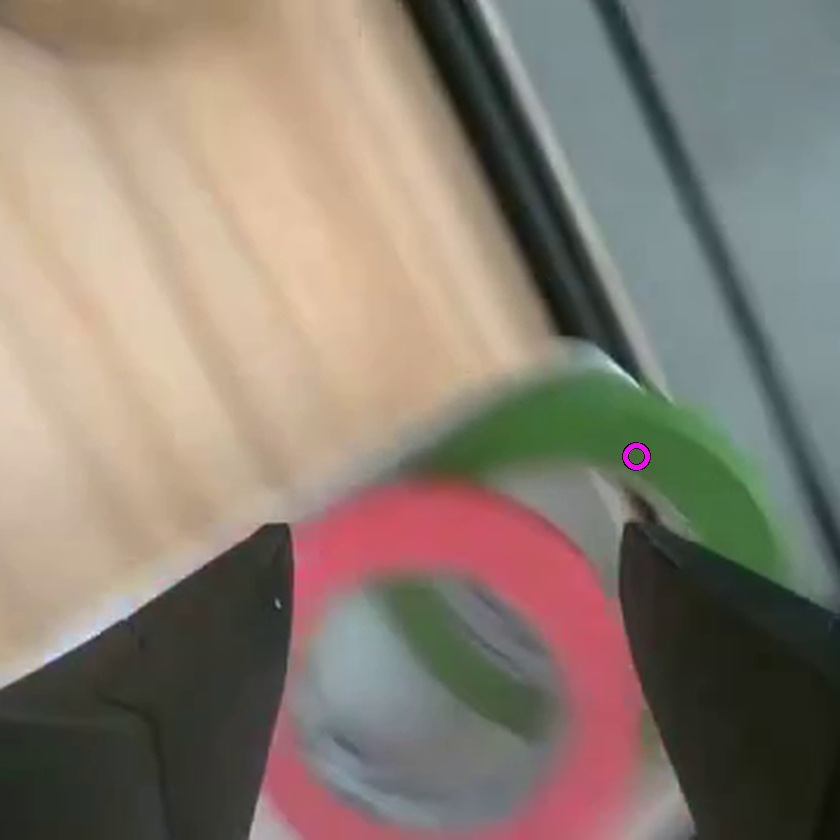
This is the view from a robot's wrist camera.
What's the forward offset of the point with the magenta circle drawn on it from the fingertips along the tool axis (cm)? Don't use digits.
Nine centimetres.
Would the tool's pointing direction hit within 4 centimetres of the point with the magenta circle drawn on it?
No.
